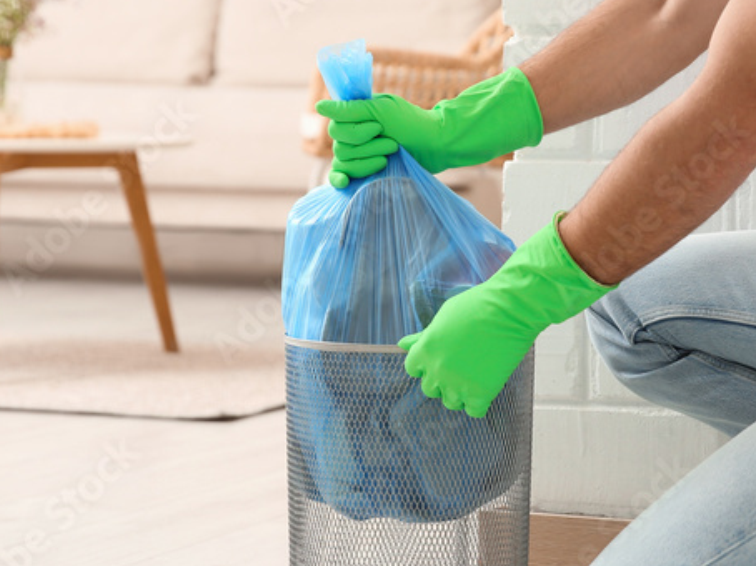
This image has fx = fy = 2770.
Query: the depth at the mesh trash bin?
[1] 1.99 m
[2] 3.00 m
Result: [2]
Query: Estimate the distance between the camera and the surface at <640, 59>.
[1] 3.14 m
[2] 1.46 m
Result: [1]
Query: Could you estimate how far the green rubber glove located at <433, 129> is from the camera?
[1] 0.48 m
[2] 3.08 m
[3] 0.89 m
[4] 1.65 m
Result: [2]
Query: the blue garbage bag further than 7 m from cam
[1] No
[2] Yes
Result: [1]
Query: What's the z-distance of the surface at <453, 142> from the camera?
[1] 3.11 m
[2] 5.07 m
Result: [1]
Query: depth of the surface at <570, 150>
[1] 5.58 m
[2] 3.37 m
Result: [2]
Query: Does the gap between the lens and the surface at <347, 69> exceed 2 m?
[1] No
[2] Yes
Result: [2]
